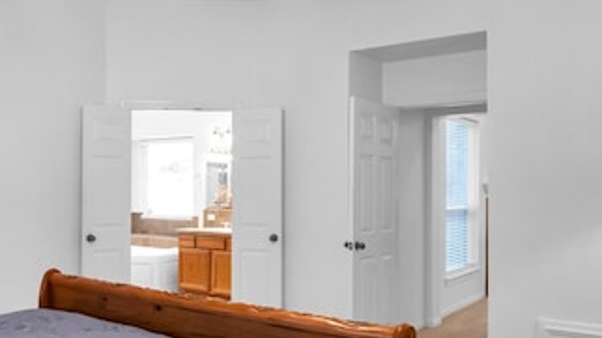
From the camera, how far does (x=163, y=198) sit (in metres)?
7.64

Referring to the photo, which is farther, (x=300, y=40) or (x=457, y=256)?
(x=457, y=256)

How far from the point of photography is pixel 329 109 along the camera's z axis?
490cm

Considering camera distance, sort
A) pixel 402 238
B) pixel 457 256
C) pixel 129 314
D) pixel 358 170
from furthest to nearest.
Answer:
pixel 457 256, pixel 402 238, pixel 358 170, pixel 129 314

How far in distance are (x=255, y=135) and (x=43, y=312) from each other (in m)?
2.62

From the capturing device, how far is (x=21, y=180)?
14.0 ft

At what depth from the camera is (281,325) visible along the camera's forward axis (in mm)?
2114

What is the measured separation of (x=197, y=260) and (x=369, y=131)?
2.70m

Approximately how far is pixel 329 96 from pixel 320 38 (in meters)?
0.46

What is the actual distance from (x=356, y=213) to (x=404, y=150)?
1.20 metres

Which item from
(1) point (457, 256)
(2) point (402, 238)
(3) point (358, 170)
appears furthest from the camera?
(1) point (457, 256)

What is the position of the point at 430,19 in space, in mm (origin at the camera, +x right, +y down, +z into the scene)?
(860, -1019, 4503)

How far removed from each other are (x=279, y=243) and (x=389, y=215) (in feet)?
3.23

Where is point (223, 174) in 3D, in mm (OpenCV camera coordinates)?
(-946, 68, 7501)

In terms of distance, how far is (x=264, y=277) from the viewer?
4.98 m

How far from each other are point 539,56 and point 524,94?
236mm

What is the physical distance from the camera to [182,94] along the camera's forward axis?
16.6 ft

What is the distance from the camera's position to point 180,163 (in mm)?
7594

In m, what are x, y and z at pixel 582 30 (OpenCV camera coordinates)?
(1.61, -0.81, 4.00)

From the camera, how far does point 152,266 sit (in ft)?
22.2

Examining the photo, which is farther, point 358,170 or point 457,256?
point 457,256

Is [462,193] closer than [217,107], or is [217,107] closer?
[217,107]

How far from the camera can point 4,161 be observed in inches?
163
